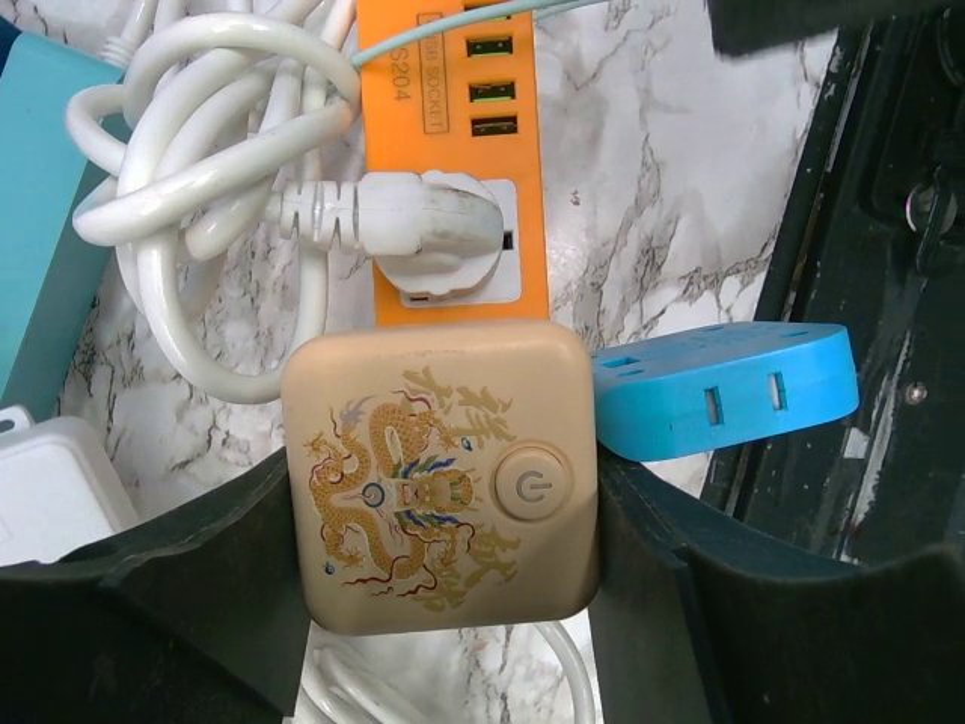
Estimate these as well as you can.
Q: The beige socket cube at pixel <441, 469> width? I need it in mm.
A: Close to 54 millimeters.
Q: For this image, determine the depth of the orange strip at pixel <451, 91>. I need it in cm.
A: Looks like 16.0 centimeters.
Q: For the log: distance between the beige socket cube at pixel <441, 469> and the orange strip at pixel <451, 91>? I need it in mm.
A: roughly 109 millimeters
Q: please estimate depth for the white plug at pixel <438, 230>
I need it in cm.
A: About 13.5 centimeters from the camera.
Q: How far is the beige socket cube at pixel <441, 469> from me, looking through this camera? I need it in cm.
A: Maybe 10.3 centimeters.
